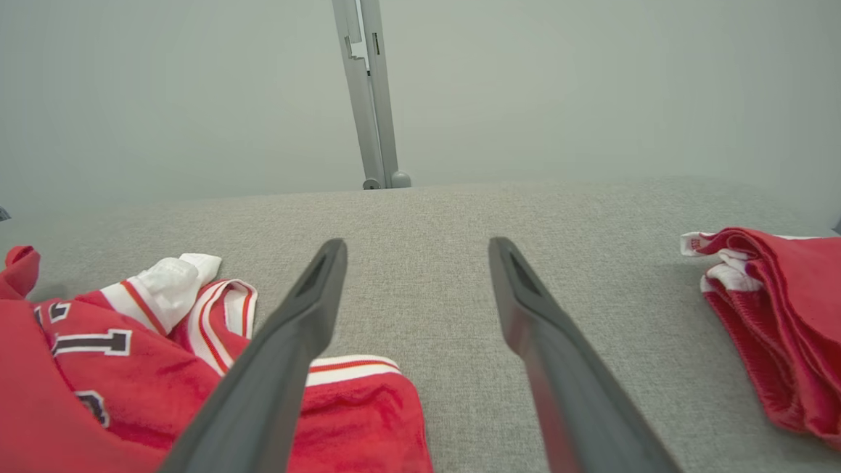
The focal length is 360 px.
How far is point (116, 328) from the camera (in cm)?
17.5
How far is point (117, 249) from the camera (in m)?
0.365
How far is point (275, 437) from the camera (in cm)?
6.3
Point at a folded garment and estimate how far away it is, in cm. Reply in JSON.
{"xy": [796, 323], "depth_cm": 16.0}
